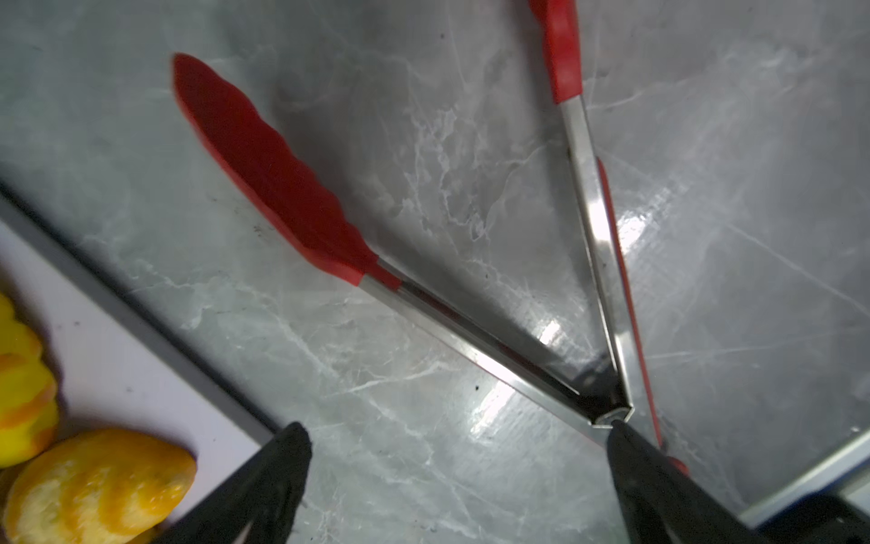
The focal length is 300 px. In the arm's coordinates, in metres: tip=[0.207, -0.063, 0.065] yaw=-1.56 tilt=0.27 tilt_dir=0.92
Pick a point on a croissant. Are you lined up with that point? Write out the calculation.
Croissant: pixel (107, 484)
Going straight down, the gripper lands at: (475, 343)
Error right in the picture ~ -0.201 m
Error up in the picture ~ -0.086 m
Picture right, in the arm's axes = (cos(yaw), sin(yaw)) = (cos(-1.56), sin(-1.56)) = (0.011, -1.000)
Picture up, in the arm's axes = (-sin(yaw), cos(yaw)) = (1.000, 0.011)
Move = error right * picture right + error up * picture up = -0.201 * (0.011, -1.000) + (-0.086) * (1.000, 0.011) = (-0.088, 0.200) m
New position = tip + move = (0.207, -0.063) + (-0.088, 0.200) = (0.119, 0.137) m
Length of the move = sqrt((-0.088)**2 + 0.200**2) = 0.219 m
Lined up (within 0.02 m)? 0.219 >= 0.02, so no
